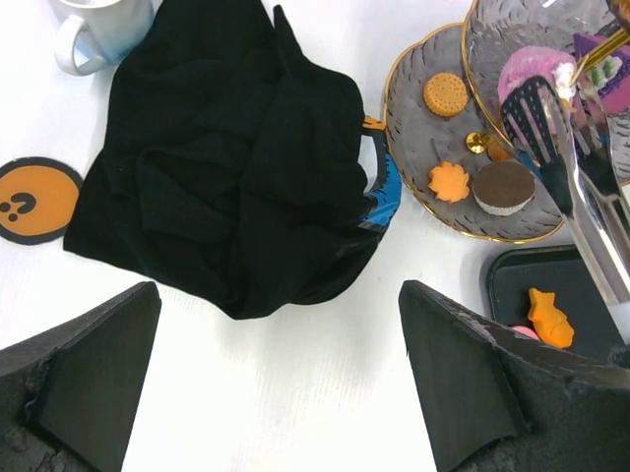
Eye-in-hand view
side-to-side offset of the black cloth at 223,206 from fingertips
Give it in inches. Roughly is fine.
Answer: left: 2 inches
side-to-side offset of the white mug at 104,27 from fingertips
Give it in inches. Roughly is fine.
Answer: left: 6 inches
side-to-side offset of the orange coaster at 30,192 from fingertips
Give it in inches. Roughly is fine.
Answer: left: 9 inches
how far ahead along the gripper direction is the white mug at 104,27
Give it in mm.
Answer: 287 millimetres
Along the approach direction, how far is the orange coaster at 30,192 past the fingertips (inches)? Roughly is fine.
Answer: 8 inches
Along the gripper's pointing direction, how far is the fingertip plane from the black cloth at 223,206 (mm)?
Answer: 169 millimetres
